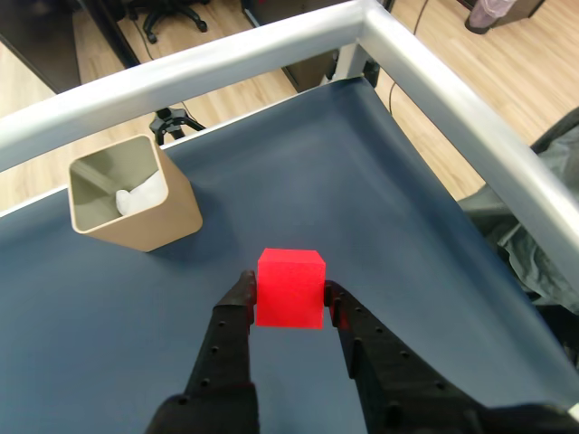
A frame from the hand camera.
If I'm looking through this camera, how far away is the spot at (x=427, y=195)? Answer in a sentence.
Answer:
It's about 254 millimetres away.
Estimate depth: the spot at (x=117, y=378). Tell me briefly.
Answer:
Maybe 204 millimetres.
